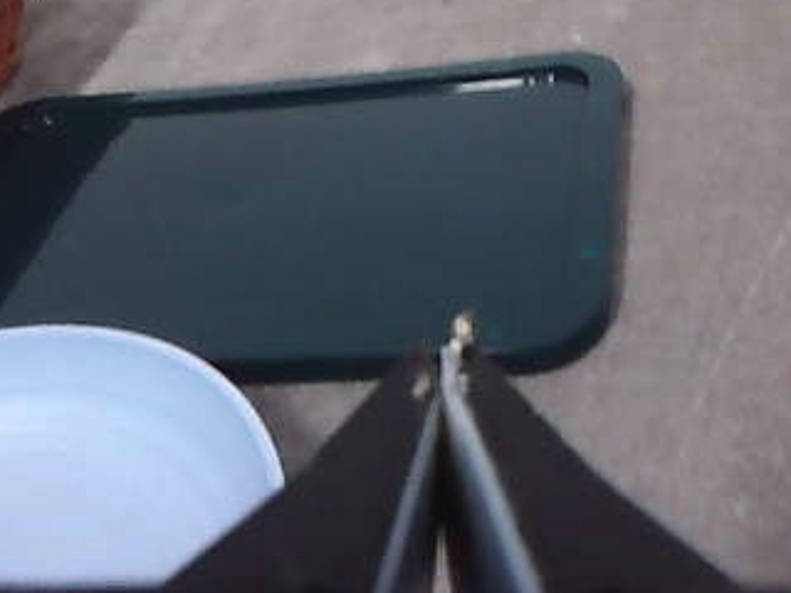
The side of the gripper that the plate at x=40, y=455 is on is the left.
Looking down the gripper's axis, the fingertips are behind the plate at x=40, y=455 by 15.2 cm.
